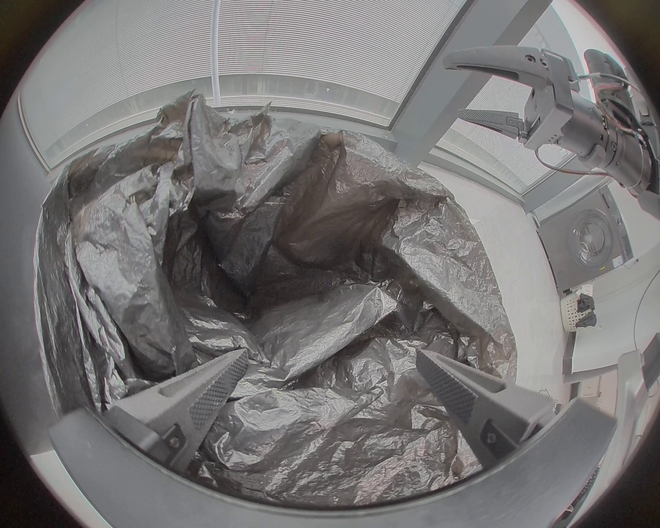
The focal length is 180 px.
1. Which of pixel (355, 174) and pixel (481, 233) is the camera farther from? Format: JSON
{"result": "pixel (481, 233)"}
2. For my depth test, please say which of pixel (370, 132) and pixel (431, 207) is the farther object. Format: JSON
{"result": "pixel (370, 132)"}
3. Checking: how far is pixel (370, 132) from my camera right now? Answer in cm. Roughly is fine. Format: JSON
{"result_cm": 48}
